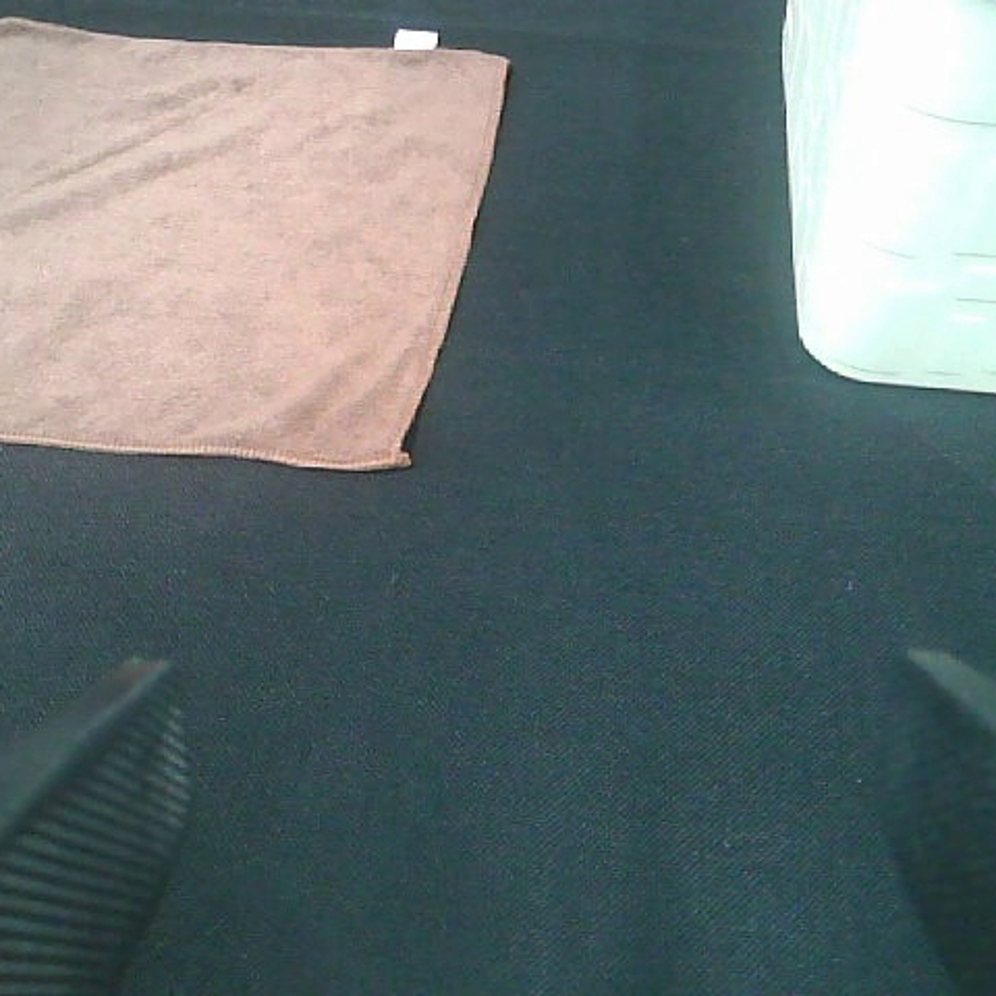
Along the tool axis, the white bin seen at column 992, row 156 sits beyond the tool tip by 269 mm.
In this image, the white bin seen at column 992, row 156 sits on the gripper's right.
